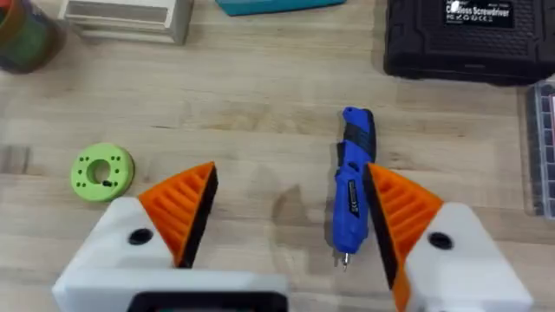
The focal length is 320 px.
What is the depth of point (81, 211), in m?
0.482
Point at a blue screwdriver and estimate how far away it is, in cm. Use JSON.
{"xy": [357, 146], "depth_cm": 44.0}
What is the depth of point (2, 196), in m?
0.494
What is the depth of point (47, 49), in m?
0.529
